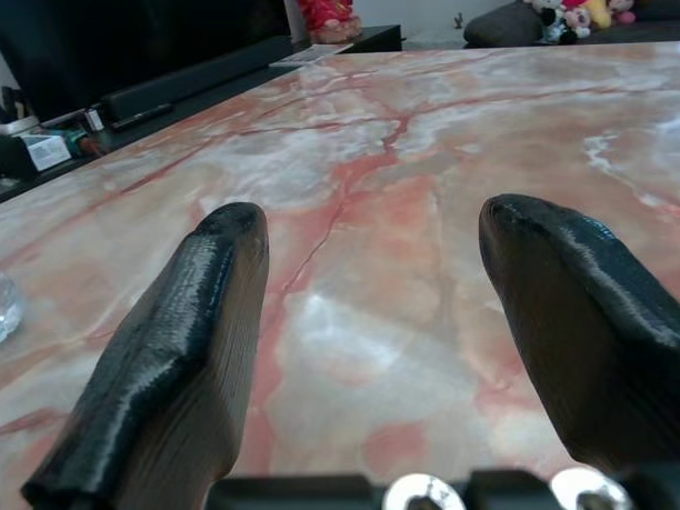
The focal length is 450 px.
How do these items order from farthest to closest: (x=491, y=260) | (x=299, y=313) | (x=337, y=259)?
(x=337, y=259)
(x=299, y=313)
(x=491, y=260)

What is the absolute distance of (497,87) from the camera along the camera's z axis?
1.652ft

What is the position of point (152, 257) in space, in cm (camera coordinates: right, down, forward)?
(-13.4, 0.2, 32.4)

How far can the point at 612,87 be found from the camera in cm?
44.3

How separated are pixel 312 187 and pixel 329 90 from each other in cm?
30.1

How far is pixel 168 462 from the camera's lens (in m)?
0.062

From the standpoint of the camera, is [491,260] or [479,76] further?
[479,76]

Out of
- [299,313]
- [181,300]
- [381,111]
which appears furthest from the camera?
[381,111]

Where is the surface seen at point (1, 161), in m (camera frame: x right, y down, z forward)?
(-0.787, -0.217, 1.049)

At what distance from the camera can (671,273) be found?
22.2 cm

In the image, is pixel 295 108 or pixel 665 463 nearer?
pixel 665 463

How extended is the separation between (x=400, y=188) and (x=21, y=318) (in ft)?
0.884

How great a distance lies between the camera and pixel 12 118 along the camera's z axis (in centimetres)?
124.4

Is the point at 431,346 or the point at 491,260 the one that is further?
the point at 431,346

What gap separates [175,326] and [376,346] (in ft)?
0.532

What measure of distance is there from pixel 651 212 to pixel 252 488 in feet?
0.944

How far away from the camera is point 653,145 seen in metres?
0.332

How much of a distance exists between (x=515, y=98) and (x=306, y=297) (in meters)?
0.340

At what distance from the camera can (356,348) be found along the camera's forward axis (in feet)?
0.707

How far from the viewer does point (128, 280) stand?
304 millimetres

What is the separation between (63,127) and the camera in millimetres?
1252

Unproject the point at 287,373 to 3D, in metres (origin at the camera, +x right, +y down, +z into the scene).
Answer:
(-0.024, 0.054, 0.209)

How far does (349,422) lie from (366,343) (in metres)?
0.043
